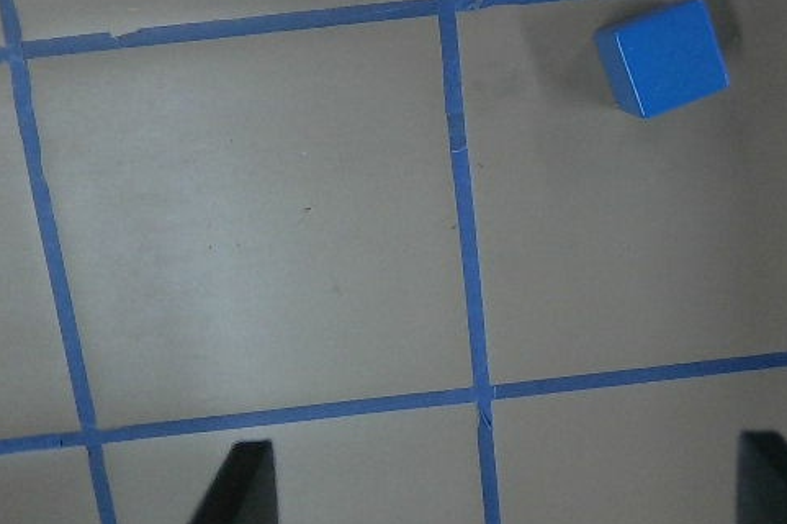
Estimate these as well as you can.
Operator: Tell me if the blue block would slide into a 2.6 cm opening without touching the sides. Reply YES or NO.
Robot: NO
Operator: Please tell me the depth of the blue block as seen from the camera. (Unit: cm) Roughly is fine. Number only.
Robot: 39
